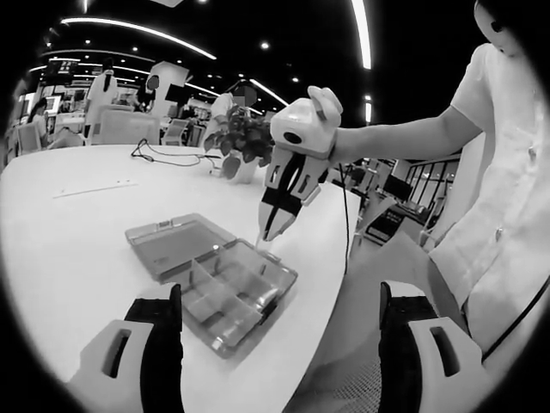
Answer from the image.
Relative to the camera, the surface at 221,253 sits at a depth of 26.2 cm.
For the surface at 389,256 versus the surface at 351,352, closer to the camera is the surface at 351,352.
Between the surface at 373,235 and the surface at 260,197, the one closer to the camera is the surface at 260,197.
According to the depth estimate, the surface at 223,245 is 26.8 cm from the camera.
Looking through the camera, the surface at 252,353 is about 15.7 cm away.
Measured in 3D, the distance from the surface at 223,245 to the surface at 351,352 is 24.6 cm.
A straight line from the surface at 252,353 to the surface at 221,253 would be 15.5 cm long.
